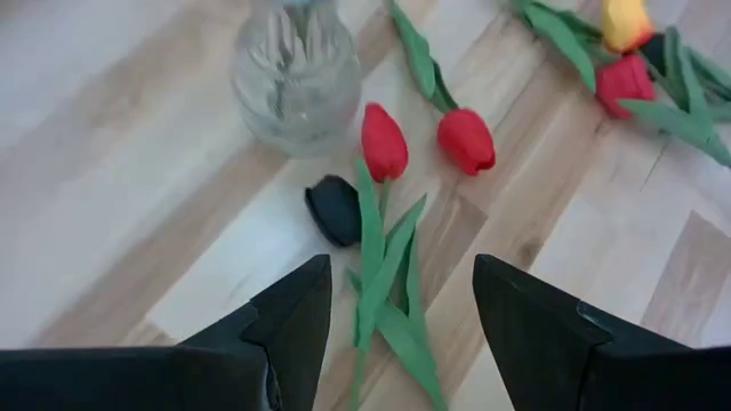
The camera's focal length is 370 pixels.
Before grasping the round vase at (298, 70), what lateral and vertical alignment move is needed?

In the wrist camera view, aligning the jaws with the round vase at (298, 70) takes a move of 0.043 metres to the left and 0.057 metres up.

Would the round vase at (298, 70) remain out ahead of the end effector after it moves 0.03 metres forward? Yes or no?

yes

